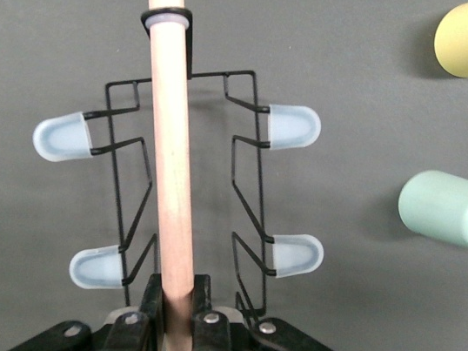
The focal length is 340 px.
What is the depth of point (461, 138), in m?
0.378
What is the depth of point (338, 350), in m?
0.410
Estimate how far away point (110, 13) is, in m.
0.340
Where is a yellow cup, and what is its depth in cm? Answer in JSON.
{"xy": [457, 30], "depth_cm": 33.6}
